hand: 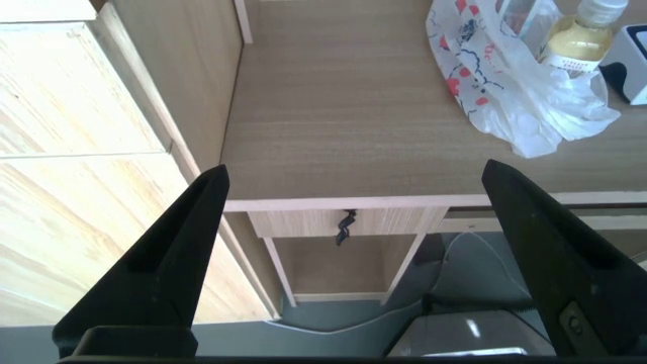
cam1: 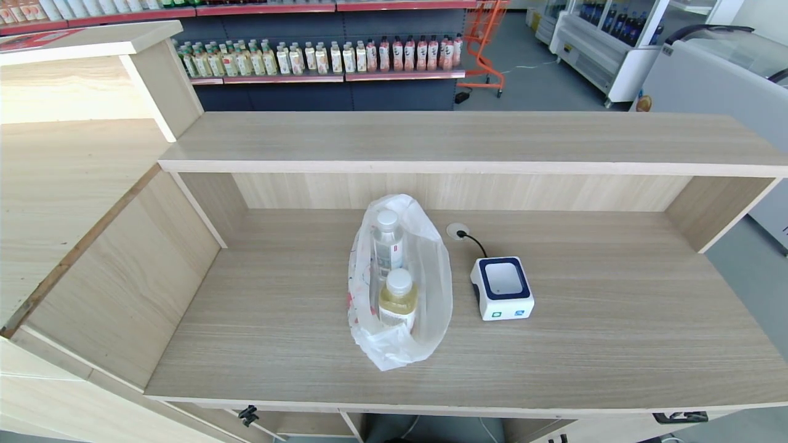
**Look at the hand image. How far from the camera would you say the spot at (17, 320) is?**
34 inches.

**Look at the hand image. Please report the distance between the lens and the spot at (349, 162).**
17 inches.

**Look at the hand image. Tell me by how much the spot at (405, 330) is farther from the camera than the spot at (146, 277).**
35 inches.

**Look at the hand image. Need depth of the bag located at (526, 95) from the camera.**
16 inches.

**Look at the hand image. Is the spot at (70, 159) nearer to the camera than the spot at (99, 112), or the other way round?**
The spot at (99, 112).

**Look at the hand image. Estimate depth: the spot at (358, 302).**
40 inches.

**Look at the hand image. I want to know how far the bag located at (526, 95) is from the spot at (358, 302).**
31 inches.

